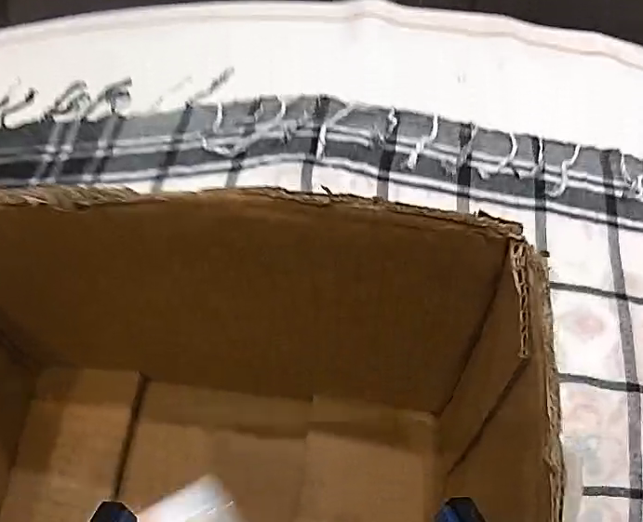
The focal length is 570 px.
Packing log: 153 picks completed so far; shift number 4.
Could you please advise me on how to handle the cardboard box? Hold it gently by its sides, as its top edges look rough and could tear.
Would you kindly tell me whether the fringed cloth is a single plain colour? No, it has a pattern of dark lines on a white background.
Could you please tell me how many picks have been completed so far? 153 picks
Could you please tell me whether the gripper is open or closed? It is open.
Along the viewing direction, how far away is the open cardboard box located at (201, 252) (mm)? Approximately 188 millimetres.
